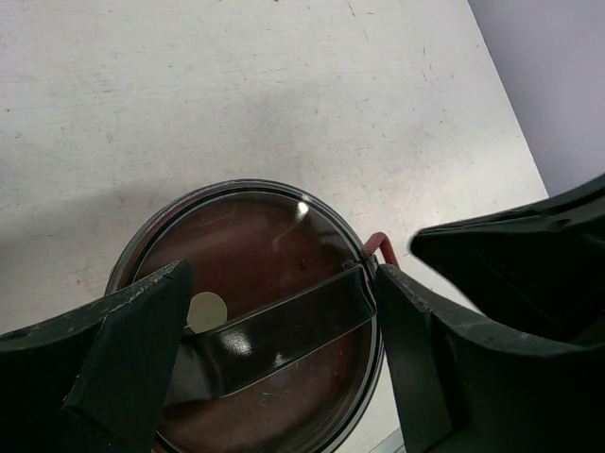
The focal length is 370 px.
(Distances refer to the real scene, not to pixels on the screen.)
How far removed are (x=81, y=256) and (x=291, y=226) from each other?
17.7 cm

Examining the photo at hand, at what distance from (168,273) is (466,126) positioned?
1.732 ft

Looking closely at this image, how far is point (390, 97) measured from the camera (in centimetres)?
47.2

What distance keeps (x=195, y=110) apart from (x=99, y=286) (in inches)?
6.91

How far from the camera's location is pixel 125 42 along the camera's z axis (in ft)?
1.065

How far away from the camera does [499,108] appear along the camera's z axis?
588mm

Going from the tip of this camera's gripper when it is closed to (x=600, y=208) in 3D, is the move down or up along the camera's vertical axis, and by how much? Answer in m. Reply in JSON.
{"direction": "up", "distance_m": 0.025}

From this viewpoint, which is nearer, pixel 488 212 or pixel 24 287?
pixel 24 287

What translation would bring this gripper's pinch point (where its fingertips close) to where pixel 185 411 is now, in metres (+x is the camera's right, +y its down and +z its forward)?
(-0.040, 0.059, 0.004)

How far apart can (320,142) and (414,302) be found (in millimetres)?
326

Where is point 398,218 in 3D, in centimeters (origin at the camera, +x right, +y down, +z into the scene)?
(12.1, -1.4, 43.6)

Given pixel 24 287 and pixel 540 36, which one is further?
pixel 540 36

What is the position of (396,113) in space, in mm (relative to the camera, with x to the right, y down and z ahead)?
(129, -148, 471)

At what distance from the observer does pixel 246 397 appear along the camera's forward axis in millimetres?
169

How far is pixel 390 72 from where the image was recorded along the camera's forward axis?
19.03 inches

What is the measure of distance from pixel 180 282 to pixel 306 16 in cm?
40.5

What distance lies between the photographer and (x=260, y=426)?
0.558ft

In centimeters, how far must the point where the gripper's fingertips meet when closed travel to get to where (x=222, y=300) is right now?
4.6

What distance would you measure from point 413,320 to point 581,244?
9.6cm

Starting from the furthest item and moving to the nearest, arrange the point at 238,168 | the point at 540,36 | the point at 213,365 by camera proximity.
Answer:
the point at 540,36
the point at 238,168
the point at 213,365

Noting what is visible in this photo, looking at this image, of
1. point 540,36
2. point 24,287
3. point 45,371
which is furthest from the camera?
point 540,36

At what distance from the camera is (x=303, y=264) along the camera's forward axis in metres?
0.203

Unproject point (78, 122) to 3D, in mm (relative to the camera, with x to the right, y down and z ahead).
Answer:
(-173, -86, 294)

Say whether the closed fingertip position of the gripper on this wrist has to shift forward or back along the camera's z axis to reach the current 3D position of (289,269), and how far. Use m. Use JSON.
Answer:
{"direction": "forward", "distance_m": 0.050}

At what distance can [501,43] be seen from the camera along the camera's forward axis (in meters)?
0.630

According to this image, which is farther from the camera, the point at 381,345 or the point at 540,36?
the point at 540,36

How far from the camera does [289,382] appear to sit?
0.592 feet
